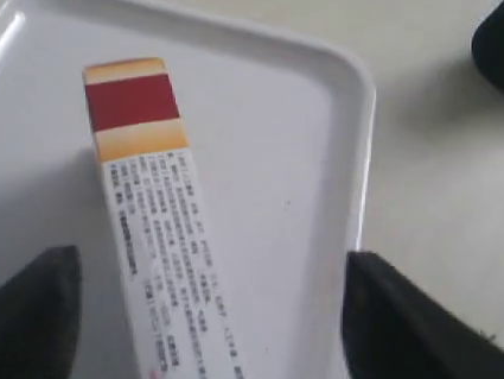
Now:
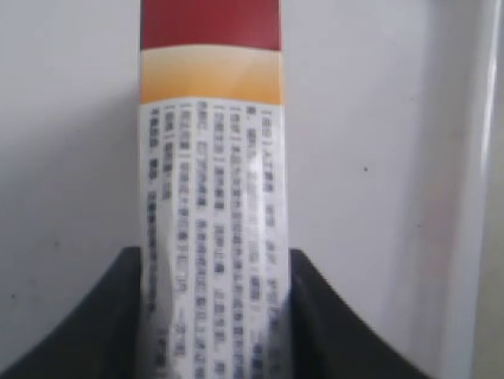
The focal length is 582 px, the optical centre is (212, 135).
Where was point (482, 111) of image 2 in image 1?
[362, 168]
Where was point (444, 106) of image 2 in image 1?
[338, 165]
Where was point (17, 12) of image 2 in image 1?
[45, 95]
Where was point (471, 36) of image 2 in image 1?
[355, 120]
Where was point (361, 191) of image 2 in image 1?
[285, 219]
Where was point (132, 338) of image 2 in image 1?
on the gripper
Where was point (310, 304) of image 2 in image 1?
on the gripper
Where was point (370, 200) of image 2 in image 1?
[291, 225]
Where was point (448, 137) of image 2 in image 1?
[341, 185]
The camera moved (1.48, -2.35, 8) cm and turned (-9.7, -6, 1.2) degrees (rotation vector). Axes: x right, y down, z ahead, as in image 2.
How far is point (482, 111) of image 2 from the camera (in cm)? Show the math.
Same point in image 1: (362, 168)
Lens distortion: small
With the camera's turn undone = (362, 168) rotated by (9.7, 6, -1.2) degrees = (430, 65)
Shift in x = 430 - 482 = -52 px
Pixels from centre = 430 - 212 = 218 px
Depth = (focal length * move right - pixels from centre * move ahead) / shift = (582 * 1.48 - 218 * 8) / (-52) = (861.36 - 1744) / (-52) = -882.64 / (-52) = 17.0 cm
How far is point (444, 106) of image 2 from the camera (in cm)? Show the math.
Same point in image 1: (338, 165)
Lens distortion: small
With the camera's turn undone = (338, 165) rotated by (9.7, 6, -1.2) degrees = (404, 62)
Shift in y = 62 - 106 = -44 px
Pixels from centre = 62 - 135 = -73 px
Depth = (focal length * move down - pixels from centre * move ahead) / shift = (582 * (-2.35) - (-73) * 8) / (-44) = (-1367.7 - (-584)) / (-44) = -783.7 / (-44) = 17.8 cm
